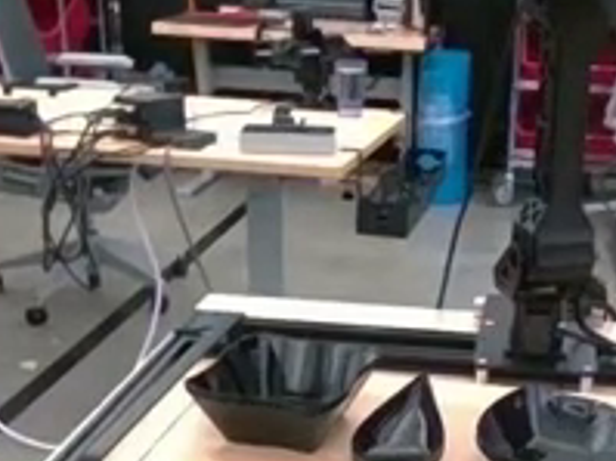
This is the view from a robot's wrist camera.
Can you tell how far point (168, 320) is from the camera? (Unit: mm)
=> It's about 3209 millimetres away.
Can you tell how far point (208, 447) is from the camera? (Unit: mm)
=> It's about 577 millimetres away.
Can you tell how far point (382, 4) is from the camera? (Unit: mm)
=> It's about 3939 millimetres away.
